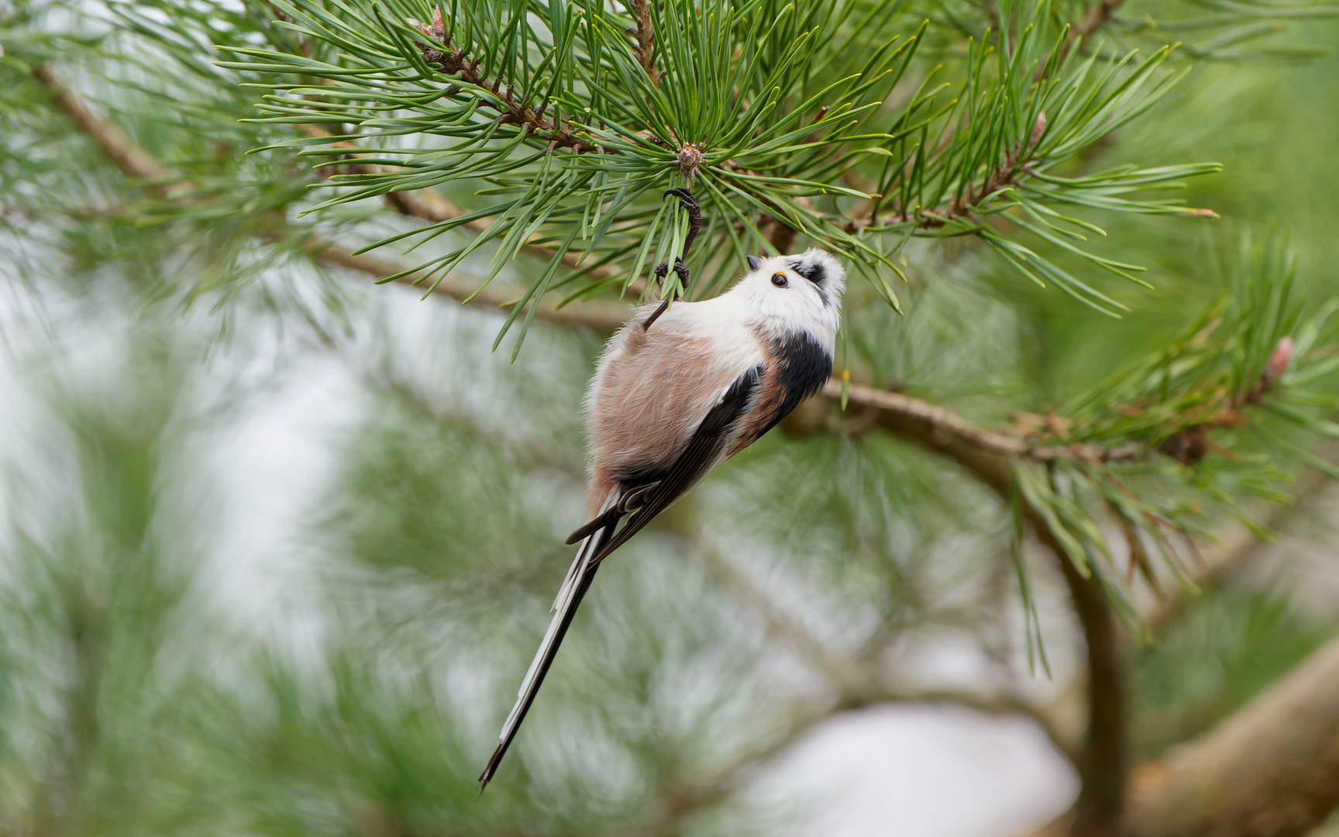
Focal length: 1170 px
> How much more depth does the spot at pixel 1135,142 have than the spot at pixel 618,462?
By about 9.7cm.
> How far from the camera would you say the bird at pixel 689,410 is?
I'd say 26.0cm.
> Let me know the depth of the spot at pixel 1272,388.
Roughly 28.3cm.
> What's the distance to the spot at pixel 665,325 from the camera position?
It's 25.6cm away.
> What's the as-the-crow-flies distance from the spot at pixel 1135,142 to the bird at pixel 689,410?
Roughly 19.3cm.
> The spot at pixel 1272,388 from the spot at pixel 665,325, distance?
roughly 15.0cm
